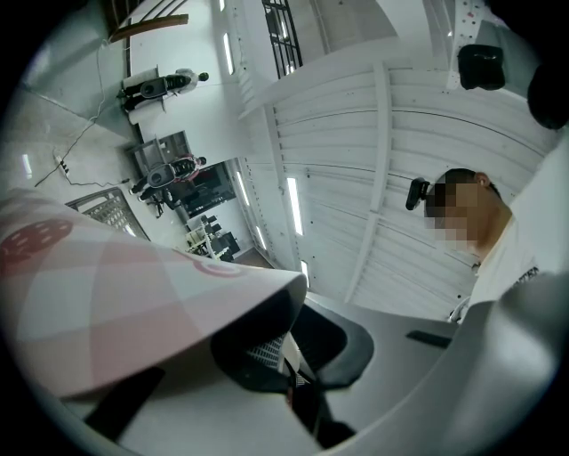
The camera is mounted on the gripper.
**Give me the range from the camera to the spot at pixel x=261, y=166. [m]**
Approx. 3.32 m.

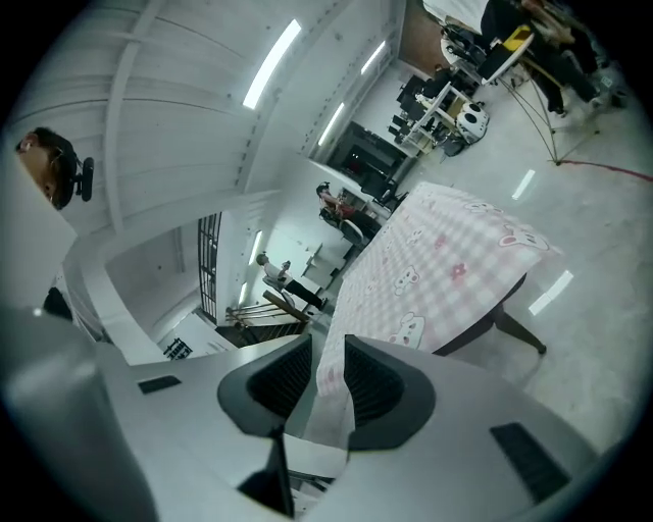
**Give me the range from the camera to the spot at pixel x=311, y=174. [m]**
Approx. 3.27 m.

